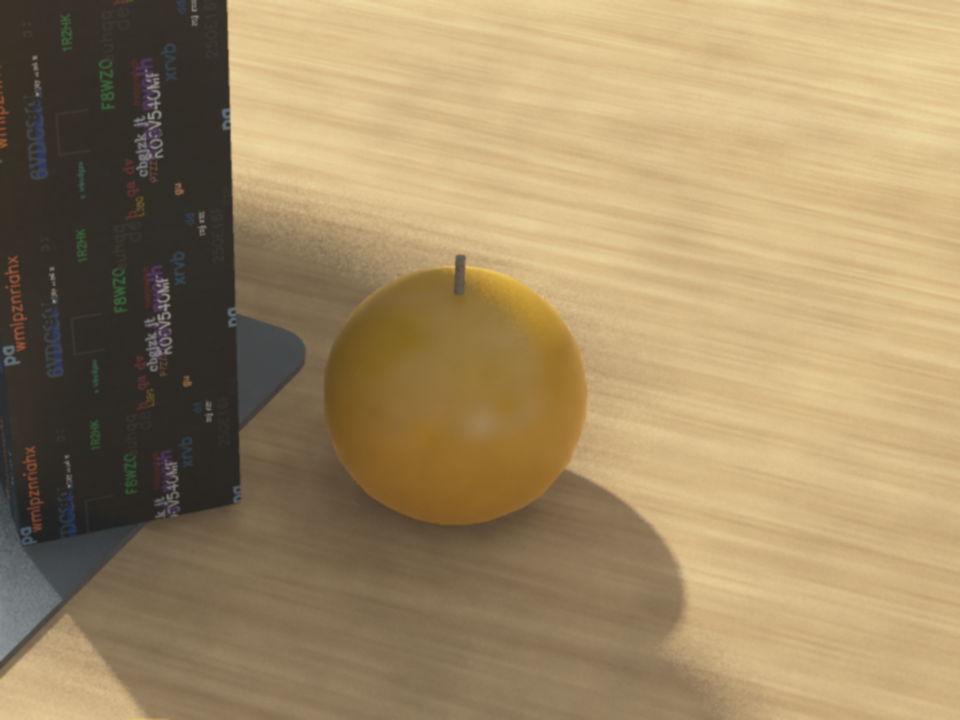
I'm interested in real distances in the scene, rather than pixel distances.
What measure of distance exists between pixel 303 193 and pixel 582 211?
86 mm

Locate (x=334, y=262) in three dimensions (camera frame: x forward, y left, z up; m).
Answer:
(0.679, 0.043, 0.029)

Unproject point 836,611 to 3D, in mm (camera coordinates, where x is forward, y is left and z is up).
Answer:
(558, -86, -61)

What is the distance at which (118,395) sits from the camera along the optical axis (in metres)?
0.547

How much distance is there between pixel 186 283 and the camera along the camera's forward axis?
0.537 m

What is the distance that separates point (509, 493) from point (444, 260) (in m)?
0.143

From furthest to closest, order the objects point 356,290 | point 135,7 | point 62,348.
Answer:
point 356,290 → point 62,348 → point 135,7

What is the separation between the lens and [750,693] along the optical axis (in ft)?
1.748

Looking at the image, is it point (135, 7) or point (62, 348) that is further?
point (62, 348)

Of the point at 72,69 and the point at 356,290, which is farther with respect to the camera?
the point at 356,290

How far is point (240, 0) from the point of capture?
2.690 feet

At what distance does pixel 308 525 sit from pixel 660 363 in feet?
0.396

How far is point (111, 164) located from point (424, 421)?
0.095m

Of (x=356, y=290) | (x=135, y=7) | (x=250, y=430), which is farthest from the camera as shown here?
(x=356, y=290)

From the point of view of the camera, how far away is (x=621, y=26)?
814mm

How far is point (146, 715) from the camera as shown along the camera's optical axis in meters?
0.519

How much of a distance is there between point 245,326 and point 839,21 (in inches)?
11.30

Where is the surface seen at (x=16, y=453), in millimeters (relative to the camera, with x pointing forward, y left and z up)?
(546, 110, -22)

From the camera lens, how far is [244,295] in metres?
0.663

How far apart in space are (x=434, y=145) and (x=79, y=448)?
0.223 metres

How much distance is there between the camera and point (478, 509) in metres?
0.557

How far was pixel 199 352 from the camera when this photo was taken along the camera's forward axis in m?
0.549

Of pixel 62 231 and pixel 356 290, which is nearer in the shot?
pixel 62 231
